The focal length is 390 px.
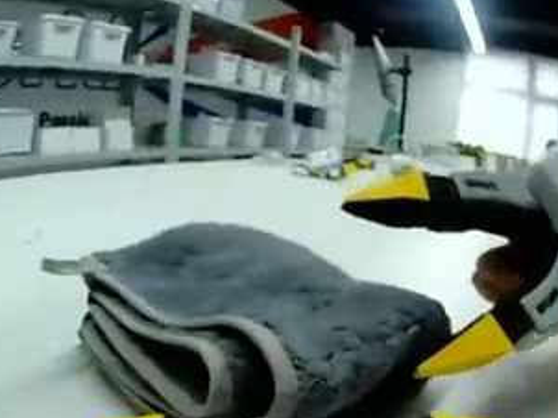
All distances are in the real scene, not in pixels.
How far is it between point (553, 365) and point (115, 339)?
0.324m

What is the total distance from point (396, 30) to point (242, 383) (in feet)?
20.447

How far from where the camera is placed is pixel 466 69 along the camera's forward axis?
17.214 ft

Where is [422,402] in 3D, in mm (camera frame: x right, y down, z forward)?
(89, 118, 211)

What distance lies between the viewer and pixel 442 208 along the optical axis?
0.216 m

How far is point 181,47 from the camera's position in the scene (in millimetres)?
2560

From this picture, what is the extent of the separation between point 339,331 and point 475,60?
625.7cm

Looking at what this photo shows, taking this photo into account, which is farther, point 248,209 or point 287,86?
point 287,86

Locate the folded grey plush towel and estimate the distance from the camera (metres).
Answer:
[246, 331], 0.135 metres

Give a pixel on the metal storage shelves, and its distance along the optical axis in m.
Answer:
(124,65), 2.208 m

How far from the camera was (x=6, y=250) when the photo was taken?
398 millimetres

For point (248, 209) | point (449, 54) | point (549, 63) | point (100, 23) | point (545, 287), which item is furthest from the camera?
point (449, 54)

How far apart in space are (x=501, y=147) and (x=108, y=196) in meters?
5.674

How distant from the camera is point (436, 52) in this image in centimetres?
546.3

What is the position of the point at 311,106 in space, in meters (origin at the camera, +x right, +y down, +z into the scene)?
(0.372, -1.209, 4.498)

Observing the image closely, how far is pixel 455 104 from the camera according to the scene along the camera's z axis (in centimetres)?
540.5

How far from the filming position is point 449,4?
432.3 cm

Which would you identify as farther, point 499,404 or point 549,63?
point 549,63

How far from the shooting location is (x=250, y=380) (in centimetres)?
12.8
